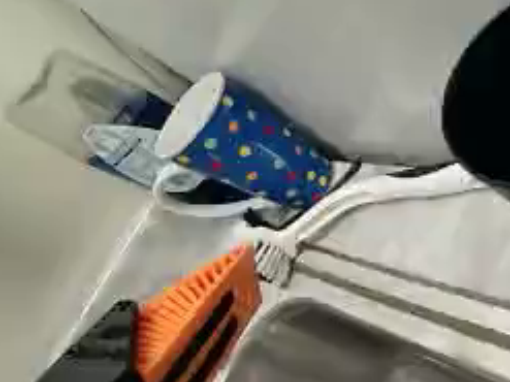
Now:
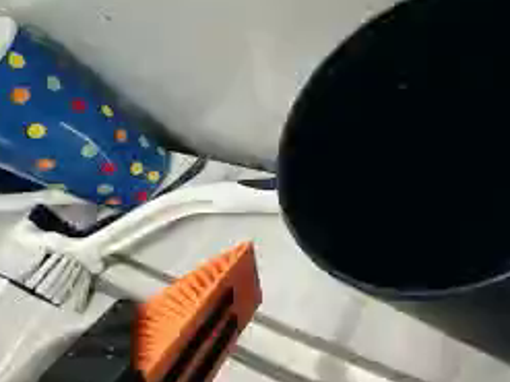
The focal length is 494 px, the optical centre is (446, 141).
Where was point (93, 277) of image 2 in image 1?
[291, 260]
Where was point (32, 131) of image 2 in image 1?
[241, 152]
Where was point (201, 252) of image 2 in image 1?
[366, 234]
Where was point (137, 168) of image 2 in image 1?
[311, 175]
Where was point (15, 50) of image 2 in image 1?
[226, 94]
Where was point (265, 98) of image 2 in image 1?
[402, 102]
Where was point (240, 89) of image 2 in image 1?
[383, 98]
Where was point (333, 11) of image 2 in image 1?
[445, 25]
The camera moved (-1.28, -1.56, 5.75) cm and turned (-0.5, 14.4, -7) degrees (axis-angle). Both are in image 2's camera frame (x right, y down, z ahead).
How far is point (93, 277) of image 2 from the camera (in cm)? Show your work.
In image 1: (291, 260)
Lens distortion: small
With the camera's turn undone = (291, 260) rotated by (0.5, -14.4, 7) degrees = (125, 240)
Disparity in y = 240 - 277 = -37 px
Pixels from centre = 240 - 141 = 99 px
Depth = (focal length × move down - pixels from centre × move ahead) / disparity = (494 × (-1.56) - 99 × 5.75) / (-37) = (-770.64 - 569.25) / (-37) = -1339.89 / (-37) = 36.2 cm
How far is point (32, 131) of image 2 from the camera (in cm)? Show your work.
In image 1: (241, 152)
Lens distortion: too large to triangulate
Depth ≈ 31.2 cm
